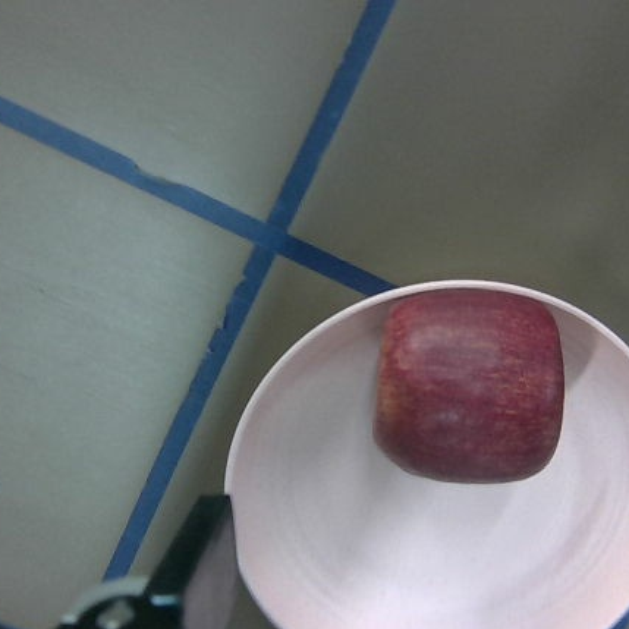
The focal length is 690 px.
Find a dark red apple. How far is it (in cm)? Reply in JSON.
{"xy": [469, 377], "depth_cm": 23.2}
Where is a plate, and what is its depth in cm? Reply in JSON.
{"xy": [417, 585], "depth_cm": 33.4}
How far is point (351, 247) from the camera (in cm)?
29.3
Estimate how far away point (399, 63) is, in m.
0.273
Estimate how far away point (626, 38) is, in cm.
27.3
